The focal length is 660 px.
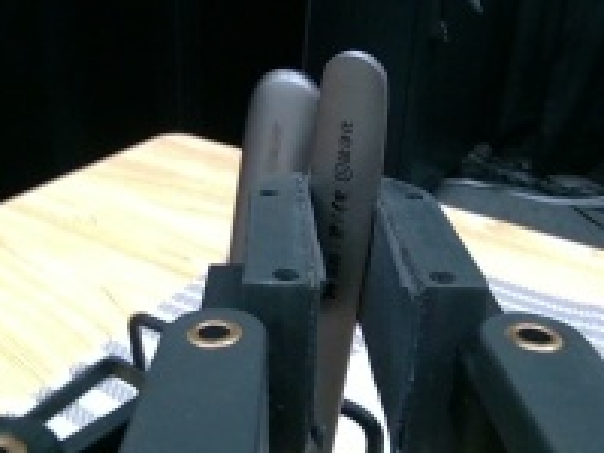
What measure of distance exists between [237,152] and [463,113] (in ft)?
4.594

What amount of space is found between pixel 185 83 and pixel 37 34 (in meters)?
0.331

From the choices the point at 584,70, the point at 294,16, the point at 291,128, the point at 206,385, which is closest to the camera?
the point at 206,385

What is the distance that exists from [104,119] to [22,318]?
1.235 meters

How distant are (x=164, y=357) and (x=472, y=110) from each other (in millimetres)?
1989

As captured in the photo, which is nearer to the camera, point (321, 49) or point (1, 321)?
point (1, 321)

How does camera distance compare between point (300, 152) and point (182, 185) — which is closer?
point (300, 152)

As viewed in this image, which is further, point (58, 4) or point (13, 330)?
point (58, 4)

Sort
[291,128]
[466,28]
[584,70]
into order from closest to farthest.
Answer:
1. [291,128]
2. [466,28]
3. [584,70]

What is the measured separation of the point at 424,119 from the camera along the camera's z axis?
160.9 cm

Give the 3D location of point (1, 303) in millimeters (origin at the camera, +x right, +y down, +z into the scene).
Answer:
(-185, 47, 400)

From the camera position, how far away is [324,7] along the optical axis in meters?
1.394

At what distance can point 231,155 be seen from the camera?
60.5 cm

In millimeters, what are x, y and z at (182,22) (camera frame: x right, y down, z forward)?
(-263, -449, 1411)

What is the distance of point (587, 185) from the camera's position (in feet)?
6.391

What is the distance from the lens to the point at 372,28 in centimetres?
147.1

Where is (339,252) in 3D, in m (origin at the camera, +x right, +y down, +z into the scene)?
(0.006, 0.004, 0.106)

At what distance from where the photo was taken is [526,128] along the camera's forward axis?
2058mm

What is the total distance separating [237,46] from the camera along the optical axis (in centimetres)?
146.0

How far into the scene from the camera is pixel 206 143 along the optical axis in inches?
24.71

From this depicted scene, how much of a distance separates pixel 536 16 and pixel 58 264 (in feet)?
5.950

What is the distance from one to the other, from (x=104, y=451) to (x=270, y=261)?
0.028 metres

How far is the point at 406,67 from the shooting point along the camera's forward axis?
1.484 m
